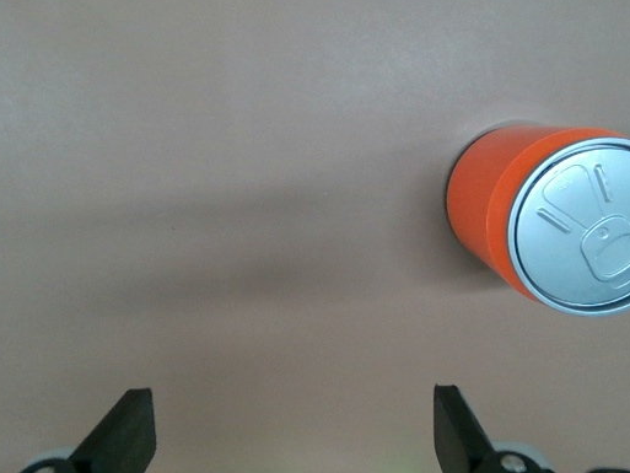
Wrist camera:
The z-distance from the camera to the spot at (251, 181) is 0.622 metres.
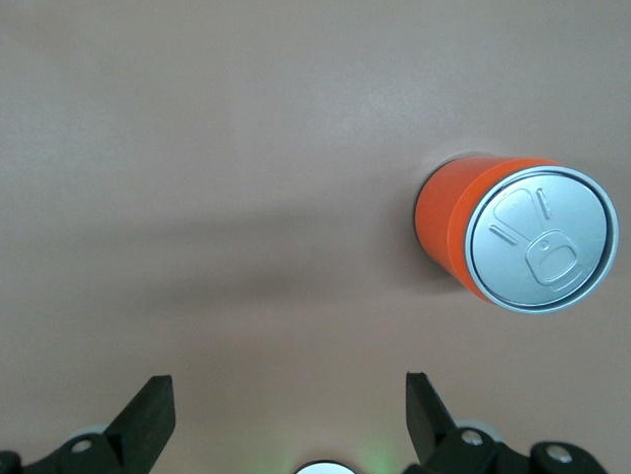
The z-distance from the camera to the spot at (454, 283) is 0.644 metres.
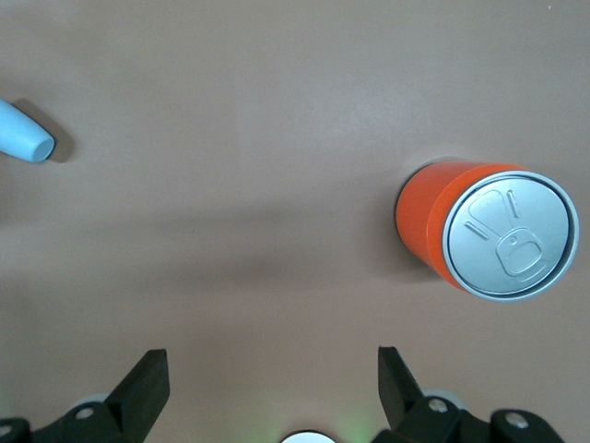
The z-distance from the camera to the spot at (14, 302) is 0.685 metres.
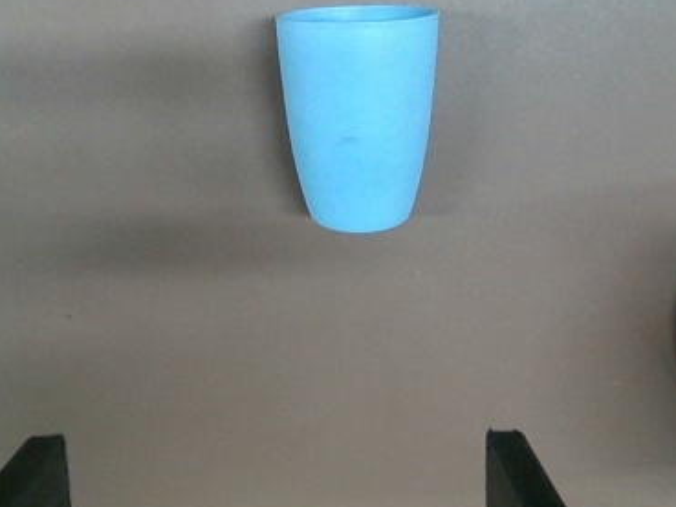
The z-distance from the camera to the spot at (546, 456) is 0.454 metres.
